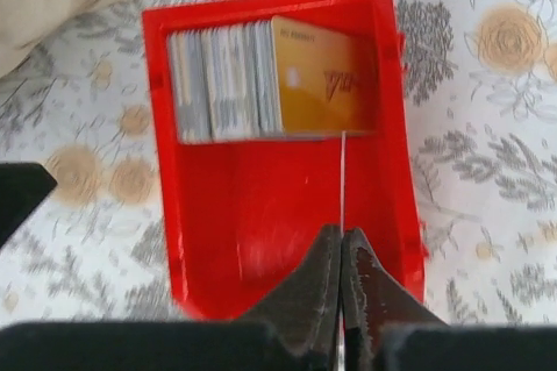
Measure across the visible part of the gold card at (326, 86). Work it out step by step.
True size ≈ 5.3 cm
Endpoints: (323, 28), (330, 134)
Apparent size = sqrt((330 - 323)^2 + (134 - 28)^2) = 106 px
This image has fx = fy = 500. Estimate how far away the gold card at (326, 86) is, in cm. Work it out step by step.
Depth = focal length * true size / apparent size = 500 * 5.3 / 106 = 25.0 cm
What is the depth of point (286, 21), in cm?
23.3
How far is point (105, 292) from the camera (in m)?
0.325
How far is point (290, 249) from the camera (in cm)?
31.2
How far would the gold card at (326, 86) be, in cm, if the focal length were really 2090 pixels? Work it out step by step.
Depth = focal length * true size / apparent size = 2090 * 5.3 / 106 = 104.5 cm
